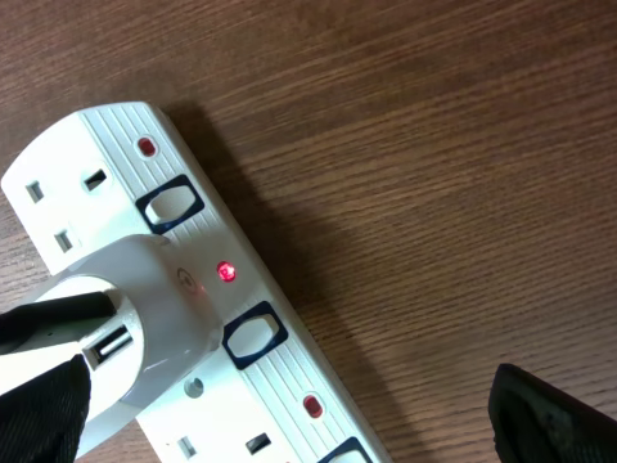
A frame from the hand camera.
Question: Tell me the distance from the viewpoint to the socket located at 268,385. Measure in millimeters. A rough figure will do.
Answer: It's roughly 140 millimeters from the lens.

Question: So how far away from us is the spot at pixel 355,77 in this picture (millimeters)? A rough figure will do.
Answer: It's roughly 162 millimeters from the lens.

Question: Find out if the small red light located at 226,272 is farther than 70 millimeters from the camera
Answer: yes

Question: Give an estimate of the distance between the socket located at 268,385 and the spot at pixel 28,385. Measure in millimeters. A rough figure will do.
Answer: I get 79 millimeters.

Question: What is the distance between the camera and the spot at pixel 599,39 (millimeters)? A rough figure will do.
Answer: It's roughly 151 millimeters from the lens.

